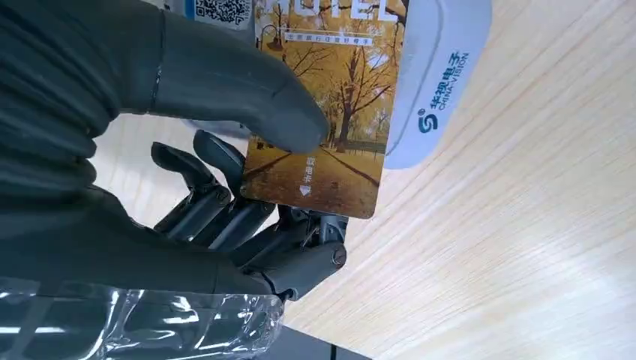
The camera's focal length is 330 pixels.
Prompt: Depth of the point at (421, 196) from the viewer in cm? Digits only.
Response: 20.0

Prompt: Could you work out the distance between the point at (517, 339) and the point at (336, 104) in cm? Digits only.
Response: 29.3

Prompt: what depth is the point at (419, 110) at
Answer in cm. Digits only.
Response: 13.6

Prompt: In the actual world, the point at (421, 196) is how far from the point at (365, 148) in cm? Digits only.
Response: 9.4

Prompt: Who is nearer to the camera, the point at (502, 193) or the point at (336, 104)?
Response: point at (336, 104)

